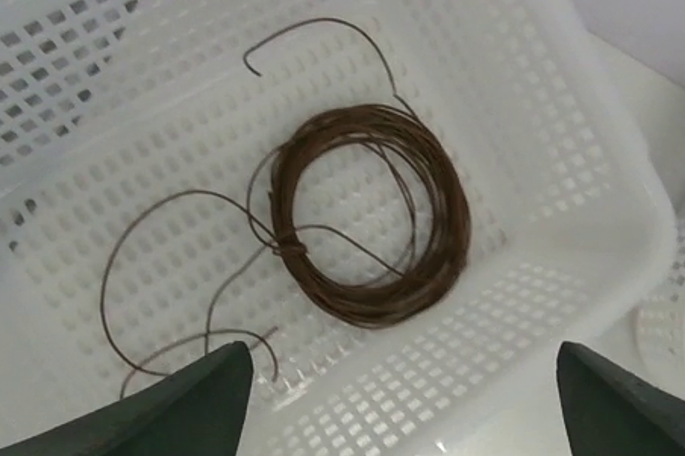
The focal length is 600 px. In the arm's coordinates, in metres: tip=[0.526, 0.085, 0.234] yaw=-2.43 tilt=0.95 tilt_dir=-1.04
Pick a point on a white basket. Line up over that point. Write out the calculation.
White basket: pixel (556, 143)
Going straight down, the gripper lands at: (300, 337)
Error right in the image: about 0.139 m
Error up in the image: about 0.110 m
Image right, in the arm's axes = (cos(yaw), sin(yaw)) = (cos(-2.43), sin(-2.43)) = (-0.757, -0.653)
Image up, in the arm's axes = (-sin(yaw), cos(yaw)) = (0.653, -0.757)
Move = error right * image right + error up * image up = 0.139 * (-0.757, -0.653) + 0.110 * (0.653, -0.757) = (-0.033, -0.174) m
New position = tip + move = (0.526, 0.085) + (-0.033, -0.174) = (0.493, -0.089) m
Distance to move = sqrt((-0.033)^2 + (-0.174)^2) = 0.177 m
Already lined up (within 0.02 m)? 0.177 >= 0.02, so no
